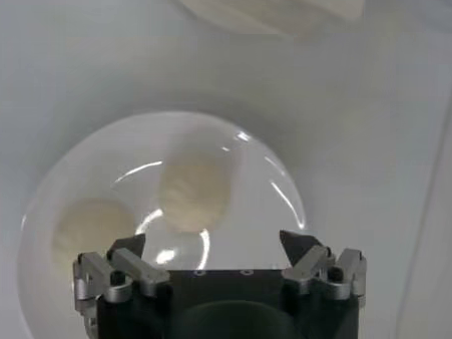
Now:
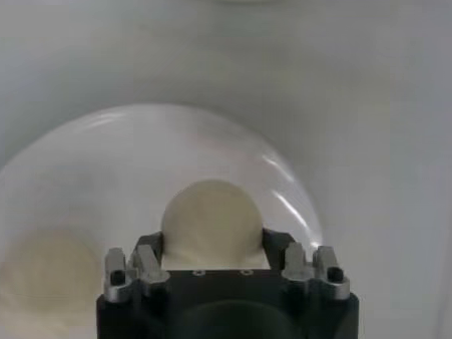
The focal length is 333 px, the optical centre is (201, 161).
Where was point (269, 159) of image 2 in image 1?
[268, 159]
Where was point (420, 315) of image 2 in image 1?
[383, 294]
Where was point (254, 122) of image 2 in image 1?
[257, 129]
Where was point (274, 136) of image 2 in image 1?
[272, 141]
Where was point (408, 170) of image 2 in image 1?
[379, 174]
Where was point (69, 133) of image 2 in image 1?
[117, 128]
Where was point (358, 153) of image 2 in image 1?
[339, 159]
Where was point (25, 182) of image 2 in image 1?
[82, 163]
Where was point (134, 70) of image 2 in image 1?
[167, 83]
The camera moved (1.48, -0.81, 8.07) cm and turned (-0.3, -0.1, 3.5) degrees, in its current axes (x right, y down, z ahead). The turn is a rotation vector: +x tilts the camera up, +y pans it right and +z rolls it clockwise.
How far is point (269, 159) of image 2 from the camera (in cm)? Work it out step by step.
Same point in image 1: (268, 159)
Lens distortion: small
With the camera's turn undone = (268, 159) rotated by (0.3, 0.1, -3.5) degrees = (268, 153)
Shift in y = 153 - 159 = -6 px, too small to triangulate
Depth by eye ~ 28.7 cm
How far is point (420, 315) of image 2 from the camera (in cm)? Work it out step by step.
Same point in image 1: (383, 294)
Lens distortion: small
With the camera's turn undone = (383, 294) rotated by (0.3, 0.1, -3.5) degrees = (391, 281)
Shift in y = 281 - 315 = -34 px
Pixels from centre = 281 - 161 = 120 px
Depth = (focal length * move down - pixels from centre * move ahead) / shift = (333 * (-0.81) - 120 * 8.07) / (-34) = (-269.73 - 968.4) / (-34) = -1238.13 / (-34) = 36.4 cm
